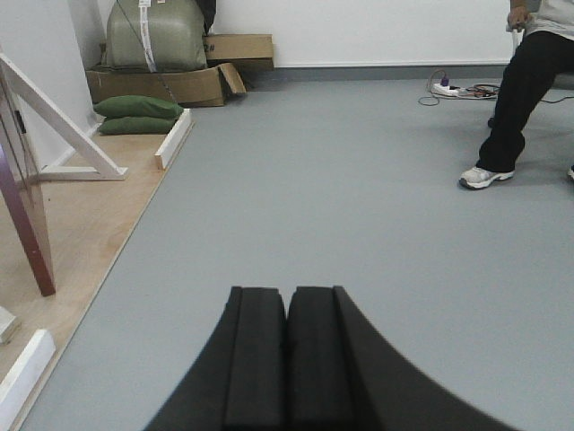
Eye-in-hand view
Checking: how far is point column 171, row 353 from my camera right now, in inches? Around 48.2 inches.
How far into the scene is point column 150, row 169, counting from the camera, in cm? Around 215.9 centimeters.
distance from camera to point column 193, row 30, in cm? Around 281.2 centimeters.
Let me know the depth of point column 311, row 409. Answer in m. Around 0.096 meters.
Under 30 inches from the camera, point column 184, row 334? No.
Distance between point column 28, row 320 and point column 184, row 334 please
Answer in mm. Around 472 millimeters.
